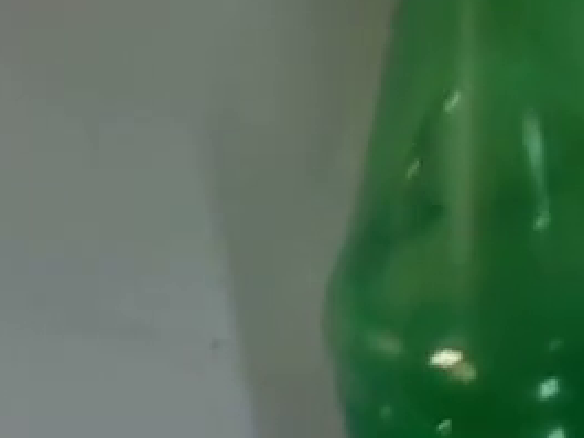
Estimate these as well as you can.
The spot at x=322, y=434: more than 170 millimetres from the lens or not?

yes

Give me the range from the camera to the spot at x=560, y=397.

about 160 millimetres

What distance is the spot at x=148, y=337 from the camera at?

about 204 millimetres

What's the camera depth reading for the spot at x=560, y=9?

about 183 millimetres

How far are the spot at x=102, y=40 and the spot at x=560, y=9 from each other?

about 63 millimetres

